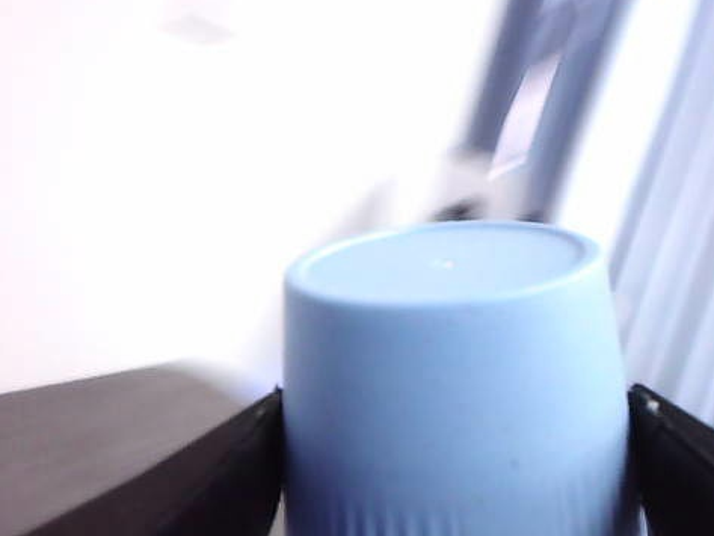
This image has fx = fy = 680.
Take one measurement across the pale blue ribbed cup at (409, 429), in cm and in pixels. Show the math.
True size ≈ 5.8 cm
Endpoints: (286, 432), (629, 424)
Size in pixels = √((629 - 286)² + (432 - 424)²) = 343 px
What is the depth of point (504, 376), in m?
0.099
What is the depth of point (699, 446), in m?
0.103
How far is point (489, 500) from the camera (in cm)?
9.9
